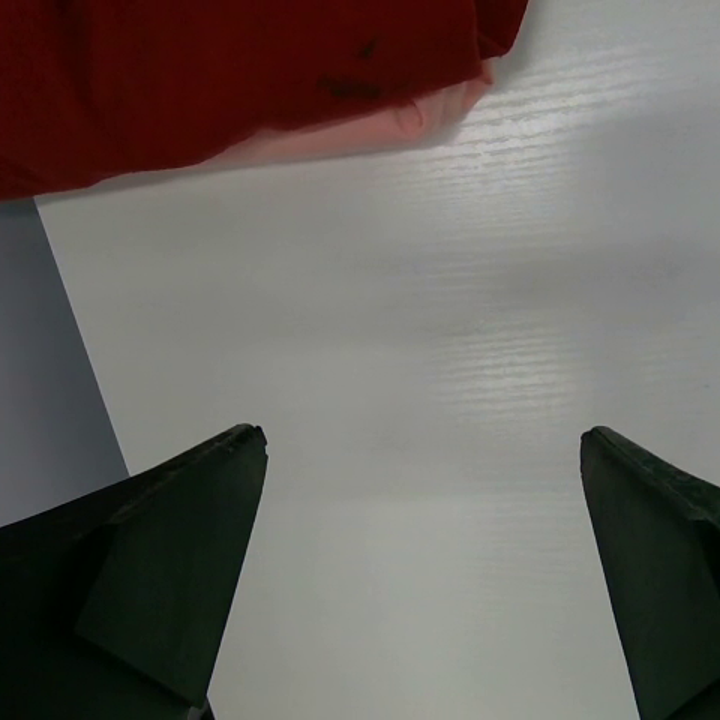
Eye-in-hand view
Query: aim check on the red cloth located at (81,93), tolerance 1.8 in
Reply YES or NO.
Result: NO
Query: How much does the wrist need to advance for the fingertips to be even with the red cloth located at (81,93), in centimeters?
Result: 9.7
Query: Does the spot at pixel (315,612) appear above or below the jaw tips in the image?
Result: below
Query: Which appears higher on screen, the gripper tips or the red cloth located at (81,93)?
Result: the red cloth located at (81,93)
